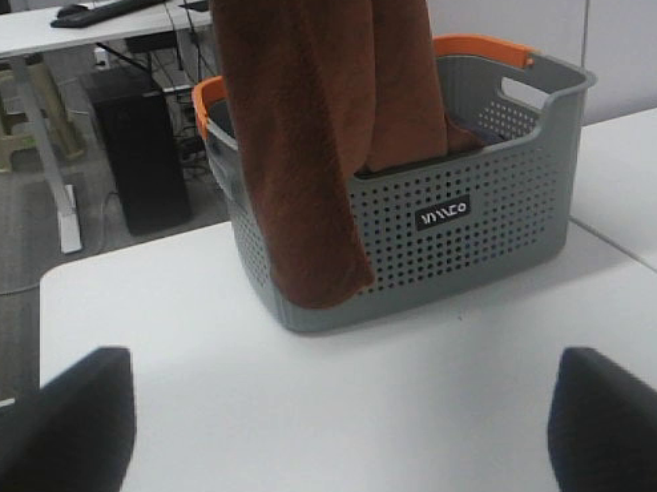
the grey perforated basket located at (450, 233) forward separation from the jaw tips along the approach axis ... 39.4 centimetres
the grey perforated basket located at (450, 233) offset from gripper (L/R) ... Right 9.4 centimetres
